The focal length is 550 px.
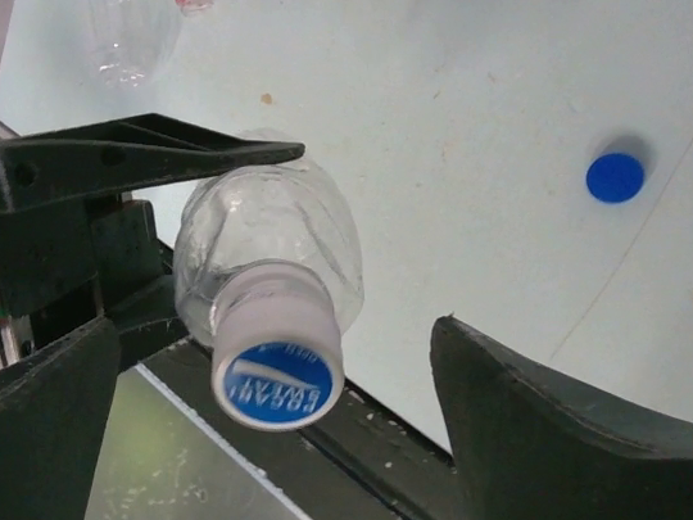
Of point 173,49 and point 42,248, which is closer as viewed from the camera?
point 42,248

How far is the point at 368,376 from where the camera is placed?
0.435 metres

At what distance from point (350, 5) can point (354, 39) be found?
0.025 meters

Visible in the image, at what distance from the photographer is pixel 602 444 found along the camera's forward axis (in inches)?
2.94

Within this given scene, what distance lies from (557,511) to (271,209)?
119 millimetres

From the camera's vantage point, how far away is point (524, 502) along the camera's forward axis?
98 mm

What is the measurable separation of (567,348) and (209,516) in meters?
0.361

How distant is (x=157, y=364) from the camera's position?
1.736 feet

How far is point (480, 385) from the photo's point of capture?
0.117 metres

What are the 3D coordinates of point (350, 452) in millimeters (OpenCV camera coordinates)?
(2, 153, 443)

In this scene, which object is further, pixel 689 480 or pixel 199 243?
pixel 199 243

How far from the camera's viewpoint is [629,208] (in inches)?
13.79

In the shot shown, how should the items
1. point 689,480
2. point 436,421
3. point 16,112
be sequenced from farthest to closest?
point 16,112
point 436,421
point 689,480

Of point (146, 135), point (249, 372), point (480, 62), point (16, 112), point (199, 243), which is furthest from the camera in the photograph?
point (16, 112)

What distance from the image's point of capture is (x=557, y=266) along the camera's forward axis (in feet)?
1.215

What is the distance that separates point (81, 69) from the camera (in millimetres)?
552

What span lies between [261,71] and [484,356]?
15.60 inches

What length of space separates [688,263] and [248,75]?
34.2 cm

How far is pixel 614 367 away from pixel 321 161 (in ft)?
0.807

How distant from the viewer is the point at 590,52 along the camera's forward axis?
353 mm

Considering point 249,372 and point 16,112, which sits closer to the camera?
point 249,372

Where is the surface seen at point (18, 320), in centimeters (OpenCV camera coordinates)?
(-11.8, 2.2, 18.5)

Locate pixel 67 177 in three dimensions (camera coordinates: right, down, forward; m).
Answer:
(-0.096, -0.028, 0.178)
